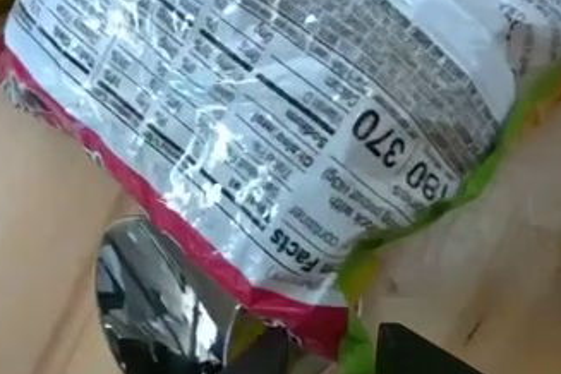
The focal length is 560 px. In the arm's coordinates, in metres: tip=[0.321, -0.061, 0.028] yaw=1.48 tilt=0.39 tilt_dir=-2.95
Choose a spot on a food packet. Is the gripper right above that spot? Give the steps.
Food packet: at (297, 81)
Spot straight below the gripper: (332, 346)
Offset right in the image ~ -0.005 m
Offset up in the image ~ 0.049 m
Image right, in the arm's axes = (cos(yaw), sin(yaw)) = (cos(1.48), sin(1.48)) = (0.091, 0.996)
Image up, in the arm's axes = (-sin(yaw), cos(yaw)) = (-0.996, 0.091)
Move = offset right * image right + offset up * image up = -0.005 * (0.091, 0.996) + 0.049 * (-0.996, 0.091) = (-0.049, -0.001) m
Target = tip + move = (0.321, -0.061) + (-0.049, -0.001) = (0.272, -0.062) m
Length of the move = sqrt((-0.049)**2 + (-0.001)**2) = 0.049 m
Lined up (within 0.02 m)? 0.049 >= 0.02, so no
